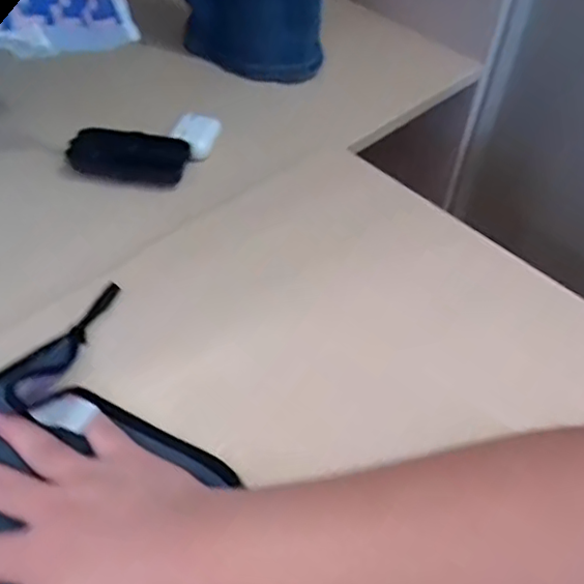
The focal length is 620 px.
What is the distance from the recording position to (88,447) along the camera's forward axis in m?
0.37

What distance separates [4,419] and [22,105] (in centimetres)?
39.9

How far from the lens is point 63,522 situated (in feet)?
1.08

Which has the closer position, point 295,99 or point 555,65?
point 295,99

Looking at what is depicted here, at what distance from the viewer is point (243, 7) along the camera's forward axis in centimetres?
64.9

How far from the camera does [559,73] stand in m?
1.00

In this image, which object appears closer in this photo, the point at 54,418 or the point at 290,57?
the point at 54,418

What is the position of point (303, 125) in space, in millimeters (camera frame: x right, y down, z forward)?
(14, -195, 727)

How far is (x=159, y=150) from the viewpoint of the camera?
0.58 m

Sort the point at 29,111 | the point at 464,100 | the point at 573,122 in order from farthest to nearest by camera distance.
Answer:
the point at 573,122
the point at 464,100
the point at 29,111

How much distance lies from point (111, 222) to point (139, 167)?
0.06 metres

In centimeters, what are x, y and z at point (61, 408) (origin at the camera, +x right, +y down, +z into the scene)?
(-14.5, 7.3, 39.0)

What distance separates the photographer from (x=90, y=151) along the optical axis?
23.10 inches

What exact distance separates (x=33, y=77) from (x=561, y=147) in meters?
0.91

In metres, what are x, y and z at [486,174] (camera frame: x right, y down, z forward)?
(0.277, -0.168, 0.885)

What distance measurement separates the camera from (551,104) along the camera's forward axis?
1.06 meters

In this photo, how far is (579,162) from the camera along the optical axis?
113.4 centimetres

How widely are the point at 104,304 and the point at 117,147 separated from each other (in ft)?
0.65

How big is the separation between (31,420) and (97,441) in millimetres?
49

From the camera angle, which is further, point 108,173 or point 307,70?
point 307,70

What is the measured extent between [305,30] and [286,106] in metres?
0.09

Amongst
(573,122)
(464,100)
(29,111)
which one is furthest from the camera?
(573,122)

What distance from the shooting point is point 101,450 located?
37.2 centimetres
